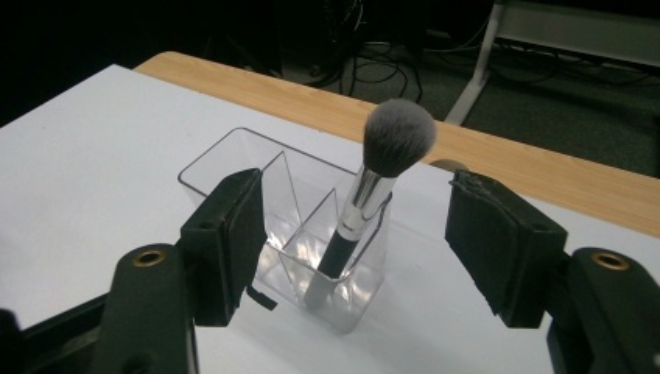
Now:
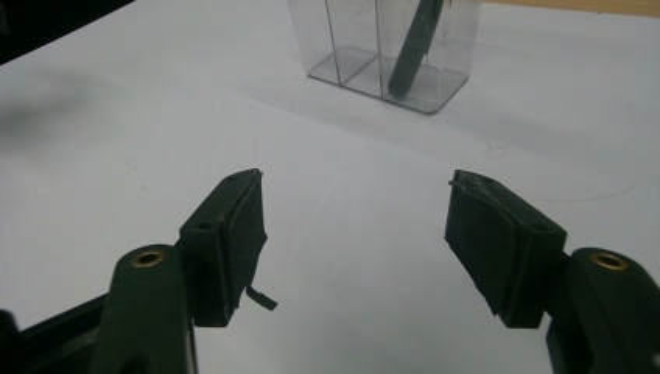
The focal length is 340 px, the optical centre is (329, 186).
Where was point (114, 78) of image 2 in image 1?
[15, 236]
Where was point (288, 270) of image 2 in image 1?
out of view
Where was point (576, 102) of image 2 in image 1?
[476, 321]
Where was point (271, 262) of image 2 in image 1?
out of view
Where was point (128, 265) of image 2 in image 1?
on the gripper
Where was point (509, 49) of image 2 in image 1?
[422, 233]
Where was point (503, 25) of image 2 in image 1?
[419, 197]
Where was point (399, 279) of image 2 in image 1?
out of view
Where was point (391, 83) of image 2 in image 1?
[306, 303]
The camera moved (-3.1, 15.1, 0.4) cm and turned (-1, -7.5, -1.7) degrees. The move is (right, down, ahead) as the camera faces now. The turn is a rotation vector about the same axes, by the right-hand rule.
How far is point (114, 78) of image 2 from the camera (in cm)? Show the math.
Same point in image 1: (15, 236)
Lens distortion: small
With the camera's turn undone = (15, 236) rotated by (1, 7.5, 1.7) degrees = (88, 217)
Shift in y = 217 - 78 = 139 px
Pixels from centre = 217 - 186 = 31 px
Depth = (focal length × move down - pixels from centre × move ahead) / shift = (340 × 15.1 - 31 × 0.4) / 139 = (5134 - 12.4) / 139 = 5121.6 / 139 = 36.8 cm
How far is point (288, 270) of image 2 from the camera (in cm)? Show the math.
Same point in image 1: out of view, so can't triangulate
Depth by eye ≈ 17.7 cm
